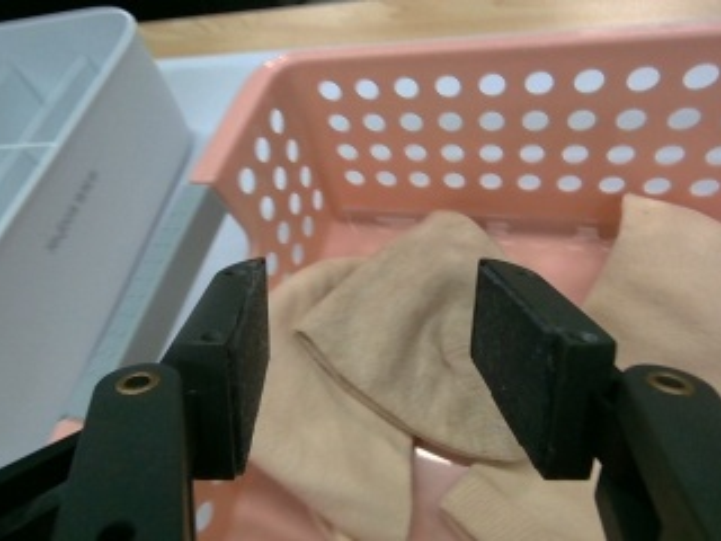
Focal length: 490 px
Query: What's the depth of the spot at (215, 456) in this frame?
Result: 0.074 m
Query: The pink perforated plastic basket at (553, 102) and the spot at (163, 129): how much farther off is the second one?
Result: 0.098 m
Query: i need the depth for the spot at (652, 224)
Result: 0.171 m
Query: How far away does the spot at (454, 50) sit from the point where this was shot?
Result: 0.166 m
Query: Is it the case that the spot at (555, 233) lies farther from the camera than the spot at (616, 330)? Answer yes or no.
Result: Yes
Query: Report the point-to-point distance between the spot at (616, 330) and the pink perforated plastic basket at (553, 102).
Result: 0.081 m
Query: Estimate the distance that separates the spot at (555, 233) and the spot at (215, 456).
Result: 0.178 m
